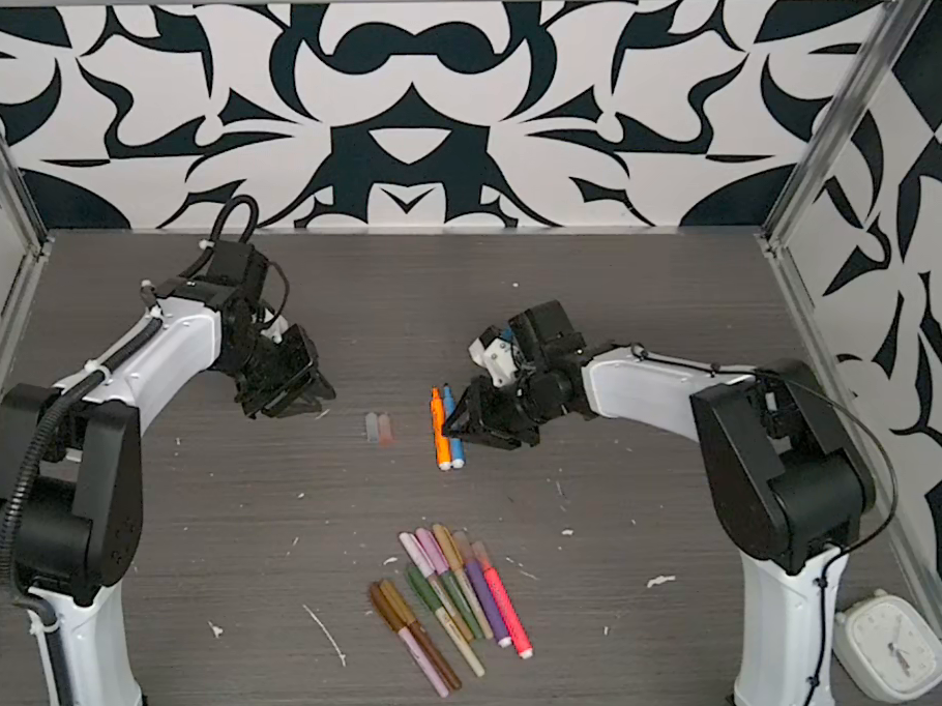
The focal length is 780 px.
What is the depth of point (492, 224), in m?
1.270
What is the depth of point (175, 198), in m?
1.219
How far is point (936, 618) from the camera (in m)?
0.903
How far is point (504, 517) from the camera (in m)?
0.937
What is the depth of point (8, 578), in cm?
53.2
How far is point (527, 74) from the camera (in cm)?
107.3
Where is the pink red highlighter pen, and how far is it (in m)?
(500, 599), 0.864 m
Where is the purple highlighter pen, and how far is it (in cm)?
(475, 563), 88.9 cm
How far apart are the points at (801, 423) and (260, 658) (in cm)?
58.3
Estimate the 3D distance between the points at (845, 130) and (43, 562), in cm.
113.2
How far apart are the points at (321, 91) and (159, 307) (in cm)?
53.1
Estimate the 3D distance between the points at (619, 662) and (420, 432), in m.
0.338
